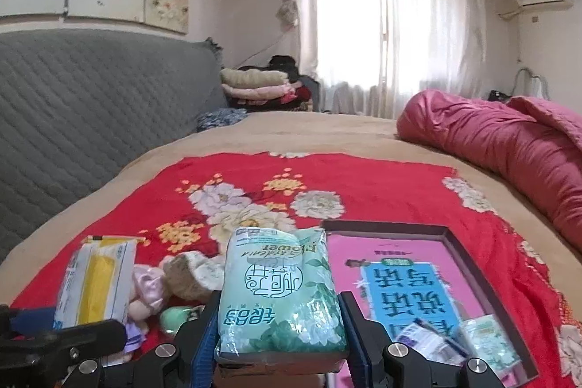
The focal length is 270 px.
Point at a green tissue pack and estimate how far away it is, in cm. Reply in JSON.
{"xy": [280, 321], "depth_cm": 9.6}
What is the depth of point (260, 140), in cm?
105.3
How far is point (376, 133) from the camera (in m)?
1.211
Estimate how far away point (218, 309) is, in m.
0.105
